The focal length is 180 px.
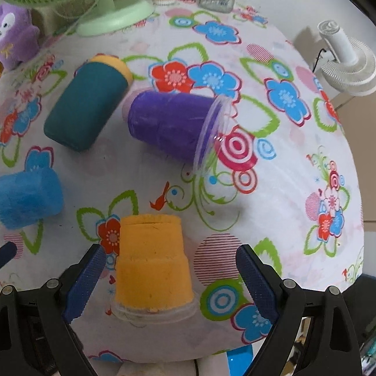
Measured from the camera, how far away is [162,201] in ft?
0.594

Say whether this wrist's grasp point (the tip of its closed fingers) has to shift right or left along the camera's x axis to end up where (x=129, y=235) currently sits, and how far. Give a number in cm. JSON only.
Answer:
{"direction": "left", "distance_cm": 3.2}

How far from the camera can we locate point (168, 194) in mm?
182

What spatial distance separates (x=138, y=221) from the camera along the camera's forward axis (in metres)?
0.129

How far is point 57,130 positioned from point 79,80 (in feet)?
0.201

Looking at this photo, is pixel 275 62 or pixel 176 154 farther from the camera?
pixel 275 62

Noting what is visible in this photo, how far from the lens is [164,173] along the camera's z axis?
0.185 metres

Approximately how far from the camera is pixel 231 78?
0.684 ft

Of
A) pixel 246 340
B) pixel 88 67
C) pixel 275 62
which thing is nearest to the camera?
pixel 88 67

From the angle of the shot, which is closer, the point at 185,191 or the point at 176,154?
the point at 176,154

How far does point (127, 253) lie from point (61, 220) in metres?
0.116

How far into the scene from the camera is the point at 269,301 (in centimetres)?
6.5

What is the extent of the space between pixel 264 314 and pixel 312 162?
8.35 inches

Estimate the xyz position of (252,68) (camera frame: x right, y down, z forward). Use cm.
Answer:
(10.3, -18.3, 21.5)

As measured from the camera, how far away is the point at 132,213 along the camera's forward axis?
0.177m

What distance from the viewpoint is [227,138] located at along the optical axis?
0.639ft

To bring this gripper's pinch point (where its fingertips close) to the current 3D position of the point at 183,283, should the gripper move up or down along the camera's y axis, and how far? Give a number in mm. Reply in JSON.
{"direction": "down", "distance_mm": 28}

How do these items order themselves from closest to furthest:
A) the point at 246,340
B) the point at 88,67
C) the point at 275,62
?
the point at 88,67
the point at 246,340
the point at 275,62

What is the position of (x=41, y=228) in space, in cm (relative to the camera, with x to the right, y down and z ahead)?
(-18.5, 5.0, 16.7)

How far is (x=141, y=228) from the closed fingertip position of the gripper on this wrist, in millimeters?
26

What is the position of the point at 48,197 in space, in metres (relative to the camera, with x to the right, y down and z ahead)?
(-0.138, 0.008, 0.137)

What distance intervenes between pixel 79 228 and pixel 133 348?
0.173 meters

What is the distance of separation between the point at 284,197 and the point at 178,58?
23.4 cm

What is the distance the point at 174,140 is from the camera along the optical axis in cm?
13.5

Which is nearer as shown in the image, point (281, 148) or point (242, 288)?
point (242, 288)

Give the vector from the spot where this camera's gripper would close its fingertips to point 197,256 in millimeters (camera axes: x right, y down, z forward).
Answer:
(22, 27, 49)

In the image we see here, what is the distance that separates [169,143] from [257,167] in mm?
108
